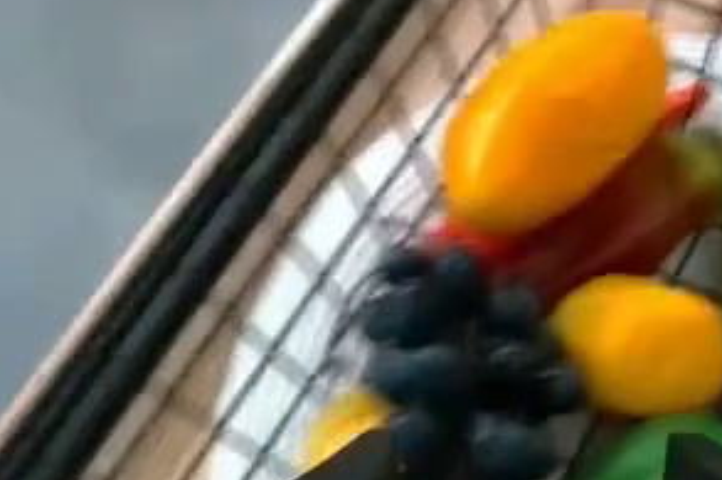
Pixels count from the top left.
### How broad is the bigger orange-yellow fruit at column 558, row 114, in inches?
2.1 in

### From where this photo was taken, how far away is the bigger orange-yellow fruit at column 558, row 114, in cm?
26.0 cm

